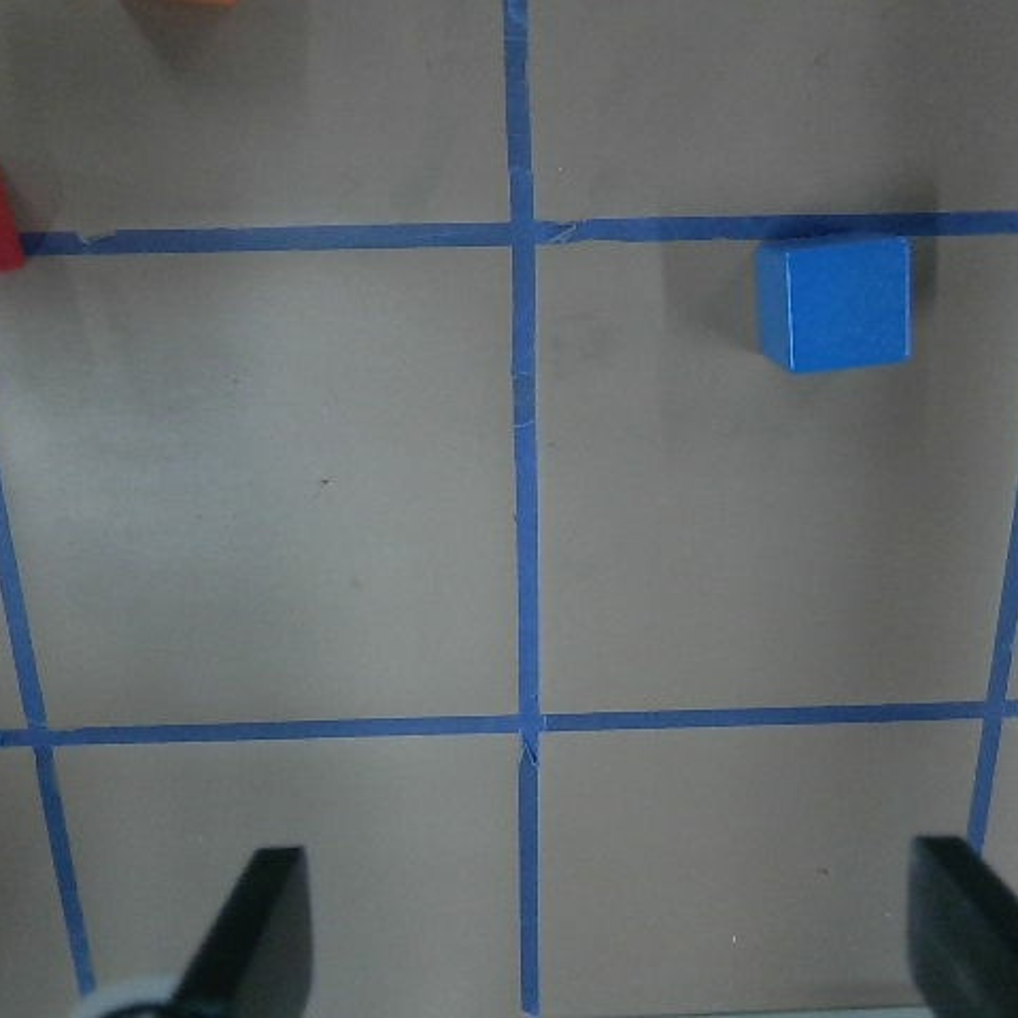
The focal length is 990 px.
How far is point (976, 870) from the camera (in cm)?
13.1
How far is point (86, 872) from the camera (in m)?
0.52
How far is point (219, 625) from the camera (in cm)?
47.8
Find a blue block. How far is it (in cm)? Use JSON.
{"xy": [834, 296], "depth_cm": 38.8}
